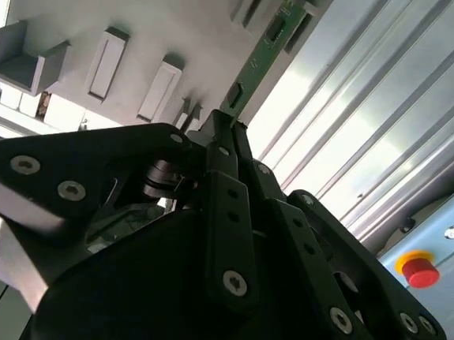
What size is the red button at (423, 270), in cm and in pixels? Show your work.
Real size ≈ 2.8 cm
Edge pixels: (407, 280), (433, 265)
Apparent size = √((433 − 407)² + (280 − 265)²) = 30 px
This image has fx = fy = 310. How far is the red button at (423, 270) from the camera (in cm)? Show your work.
Depth = focal length × real size ÷ apparent size = 310 × 2.8 ÷ 30 = 28.9 cm
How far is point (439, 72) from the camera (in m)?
0.258
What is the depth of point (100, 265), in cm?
6.2
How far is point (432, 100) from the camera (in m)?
0.270
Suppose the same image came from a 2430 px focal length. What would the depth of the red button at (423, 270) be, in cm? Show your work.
Depth = focal length × real size ÷ apparent size = 2430 × 2.8 ÷ 30 = 226.8 cm
